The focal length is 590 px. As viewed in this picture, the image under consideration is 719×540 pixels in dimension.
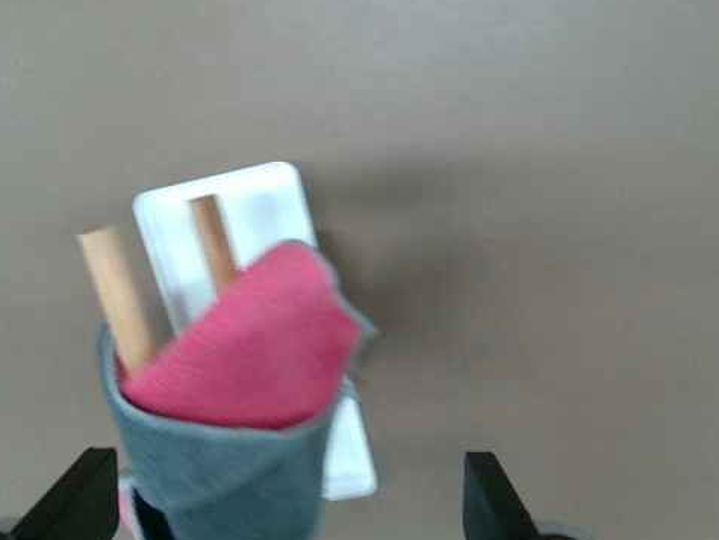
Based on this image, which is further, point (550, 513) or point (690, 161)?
point (550, 513)

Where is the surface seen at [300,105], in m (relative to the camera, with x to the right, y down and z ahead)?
(-0.036, -0.099, 0.346)

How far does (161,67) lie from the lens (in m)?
0.340

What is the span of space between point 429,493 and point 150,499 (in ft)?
0.727

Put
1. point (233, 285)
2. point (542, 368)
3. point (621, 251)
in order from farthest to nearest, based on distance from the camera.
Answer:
point (542, 368)
point (621, 251)
point (233, 285)

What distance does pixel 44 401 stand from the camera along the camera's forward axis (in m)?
0.412

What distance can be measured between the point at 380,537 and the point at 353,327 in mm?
201

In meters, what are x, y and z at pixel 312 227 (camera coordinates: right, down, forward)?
(-0.030, -0.027, 0.367)

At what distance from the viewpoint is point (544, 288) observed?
37.8cm

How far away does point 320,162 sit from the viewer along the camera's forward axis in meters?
0.357

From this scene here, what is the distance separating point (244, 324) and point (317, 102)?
0.493 ft

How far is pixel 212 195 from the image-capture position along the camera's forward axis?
0.267 m

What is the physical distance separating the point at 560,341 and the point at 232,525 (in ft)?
0.762

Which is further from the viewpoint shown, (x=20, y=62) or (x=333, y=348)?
(x=20, y=62)

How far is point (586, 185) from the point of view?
14.06 inches

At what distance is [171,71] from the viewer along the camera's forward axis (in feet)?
1.119

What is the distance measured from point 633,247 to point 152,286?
0.308 meters

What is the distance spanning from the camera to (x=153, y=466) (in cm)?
25.8

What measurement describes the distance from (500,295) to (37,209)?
305 mm

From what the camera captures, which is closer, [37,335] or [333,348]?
[333,348]

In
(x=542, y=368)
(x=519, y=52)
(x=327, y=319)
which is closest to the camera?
(x=327, y=319)

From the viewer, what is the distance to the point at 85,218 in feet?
1.215

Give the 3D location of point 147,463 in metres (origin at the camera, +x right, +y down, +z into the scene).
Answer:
(-0.094, 0.086, 0.258)
